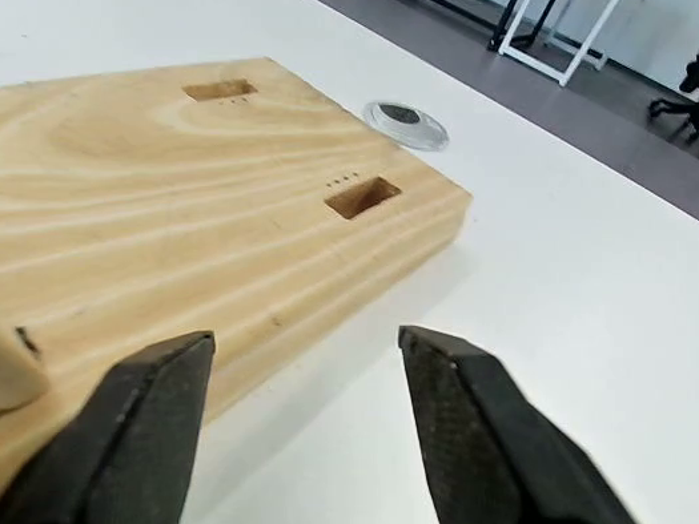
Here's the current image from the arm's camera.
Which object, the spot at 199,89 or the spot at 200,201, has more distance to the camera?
the spot at 199,89
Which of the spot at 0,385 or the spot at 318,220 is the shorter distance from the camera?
the spot at 0,385
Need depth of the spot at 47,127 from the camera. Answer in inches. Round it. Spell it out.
seven inches
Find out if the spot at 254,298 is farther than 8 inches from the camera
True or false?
false
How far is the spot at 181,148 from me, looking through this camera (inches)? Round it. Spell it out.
seven inches
